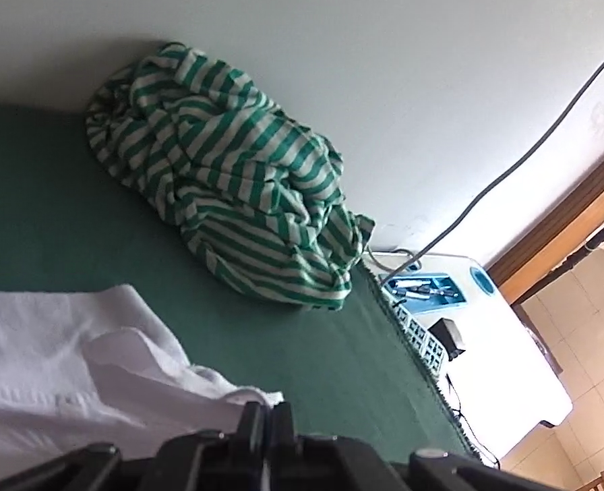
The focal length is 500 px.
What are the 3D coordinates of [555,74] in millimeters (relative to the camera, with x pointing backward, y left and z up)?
(-770, -449, 312)

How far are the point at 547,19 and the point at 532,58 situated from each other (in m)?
0.077

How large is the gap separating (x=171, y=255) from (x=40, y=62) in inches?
8.64

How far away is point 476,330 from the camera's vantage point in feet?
3.200

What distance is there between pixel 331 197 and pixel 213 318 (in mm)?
185

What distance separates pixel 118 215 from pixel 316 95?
0.305 metres

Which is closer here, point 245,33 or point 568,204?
point 245,33

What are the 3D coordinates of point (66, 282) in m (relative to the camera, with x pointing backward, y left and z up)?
(-0.315, 0.162, -0.023)

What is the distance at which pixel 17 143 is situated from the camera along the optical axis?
37.4 cm

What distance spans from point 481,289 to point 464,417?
489mm

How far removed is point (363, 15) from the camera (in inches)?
20.57

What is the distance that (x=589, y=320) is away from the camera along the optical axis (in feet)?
7.217

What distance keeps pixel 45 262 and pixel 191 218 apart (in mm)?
129

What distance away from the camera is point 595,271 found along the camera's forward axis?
7.182ft

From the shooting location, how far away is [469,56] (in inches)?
25.66

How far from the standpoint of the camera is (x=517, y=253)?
1316mm

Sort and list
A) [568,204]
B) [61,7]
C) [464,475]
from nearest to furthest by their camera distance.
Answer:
[464,475] < [61,7] < [568,204]

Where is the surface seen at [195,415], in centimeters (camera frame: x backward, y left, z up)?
(-25.8, 5.9, -9.3)

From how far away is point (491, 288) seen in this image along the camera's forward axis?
119.2cm

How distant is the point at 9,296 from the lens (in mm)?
275

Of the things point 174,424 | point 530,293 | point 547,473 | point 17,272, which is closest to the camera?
point 174,424

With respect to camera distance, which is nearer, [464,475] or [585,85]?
[464,475]

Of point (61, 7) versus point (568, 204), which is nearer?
point (61, 7)
